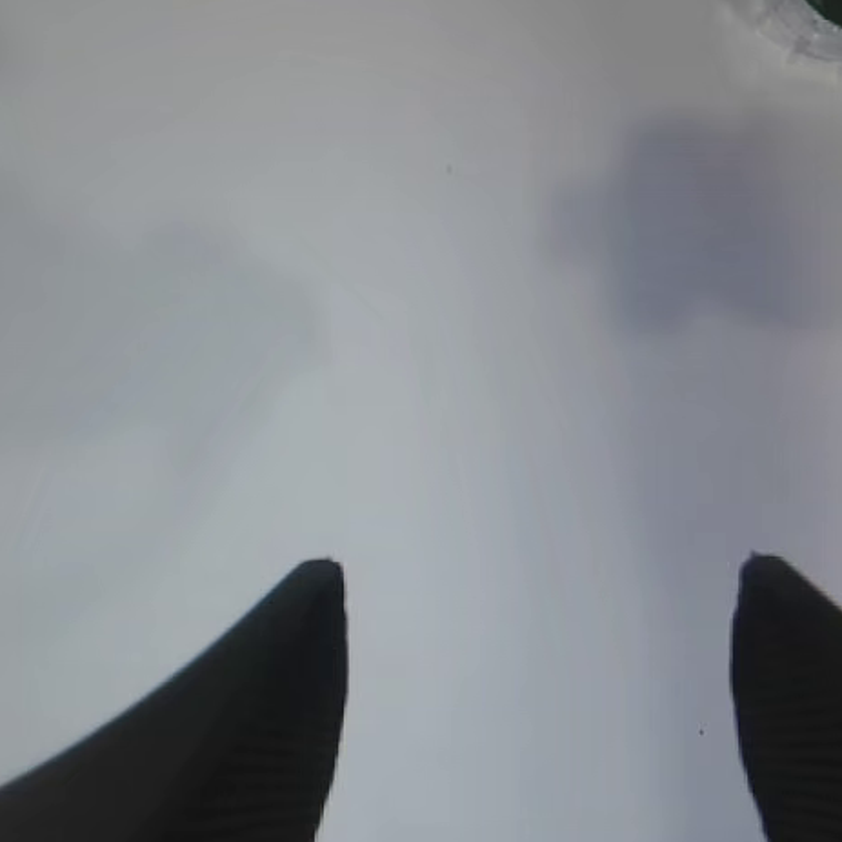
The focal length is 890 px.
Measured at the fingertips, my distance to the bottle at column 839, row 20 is 22.7 cm.
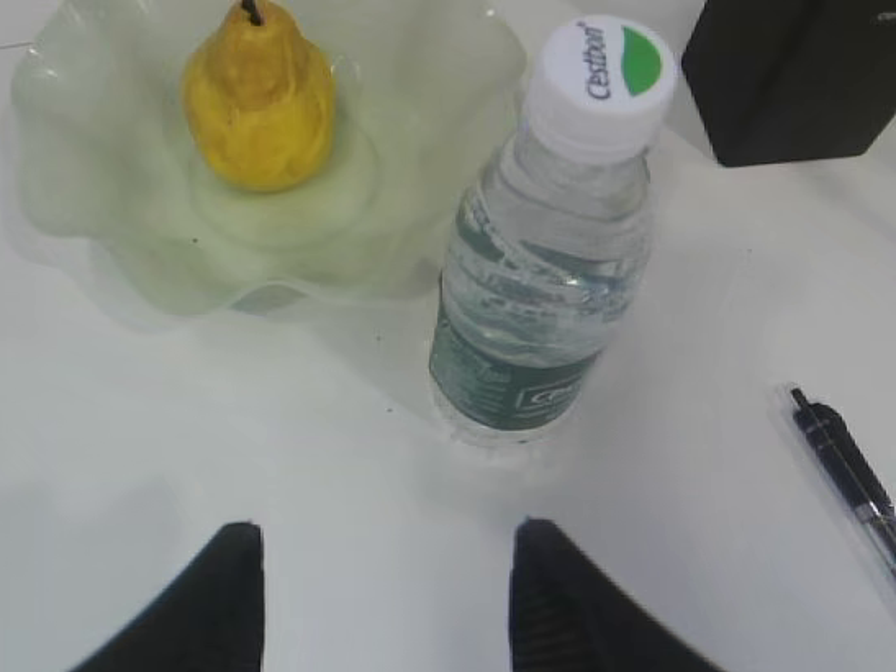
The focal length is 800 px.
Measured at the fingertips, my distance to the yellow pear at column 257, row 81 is 25.4 cm.
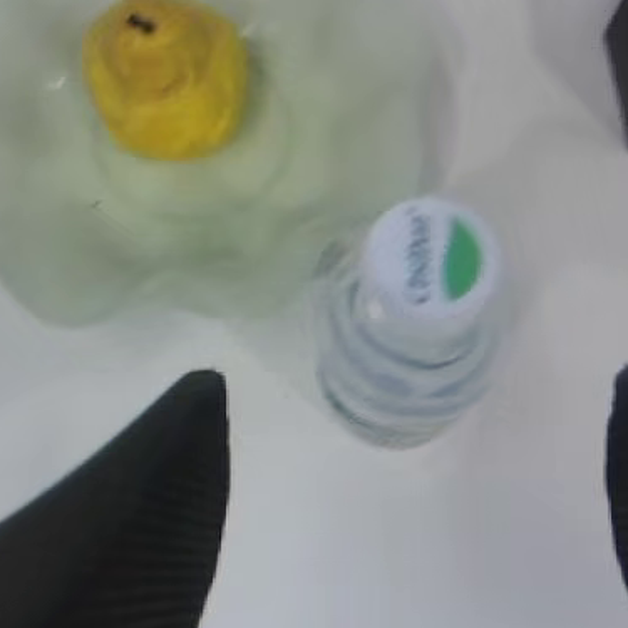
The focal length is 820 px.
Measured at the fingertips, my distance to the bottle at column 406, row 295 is 6.8 cm.
